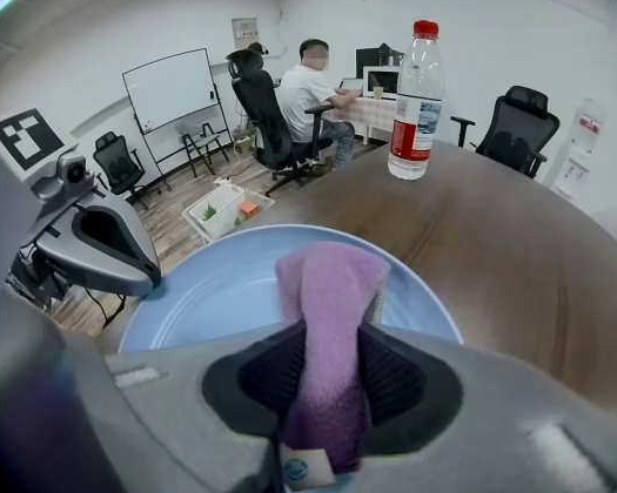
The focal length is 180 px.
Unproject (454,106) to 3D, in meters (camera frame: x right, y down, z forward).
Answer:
(1.606, -1.582, 1.249)

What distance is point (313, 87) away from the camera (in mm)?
1009

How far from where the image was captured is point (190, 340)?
0.131 metres

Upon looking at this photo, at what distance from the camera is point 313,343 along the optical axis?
0.299 feet

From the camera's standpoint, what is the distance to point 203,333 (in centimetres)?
13.6

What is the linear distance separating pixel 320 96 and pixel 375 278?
145.9 centimetres

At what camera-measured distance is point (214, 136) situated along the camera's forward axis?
7.136 ft

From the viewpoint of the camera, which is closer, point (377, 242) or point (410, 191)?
point (377, 242)

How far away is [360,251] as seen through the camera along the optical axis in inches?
4.82

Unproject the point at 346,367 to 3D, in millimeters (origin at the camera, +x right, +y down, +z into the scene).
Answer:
(19, 65, 84)

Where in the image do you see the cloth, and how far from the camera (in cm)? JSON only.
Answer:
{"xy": [330, 292], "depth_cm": 10.5}

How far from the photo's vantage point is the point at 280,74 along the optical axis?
2384mm

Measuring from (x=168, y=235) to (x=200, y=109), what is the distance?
6.696 feet

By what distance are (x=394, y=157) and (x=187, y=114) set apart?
3198 millimetres

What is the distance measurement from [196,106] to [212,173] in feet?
3.744

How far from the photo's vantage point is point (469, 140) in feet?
4.398

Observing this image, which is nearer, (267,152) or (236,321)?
(236,321)

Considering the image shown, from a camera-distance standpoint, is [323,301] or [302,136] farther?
[302,136]
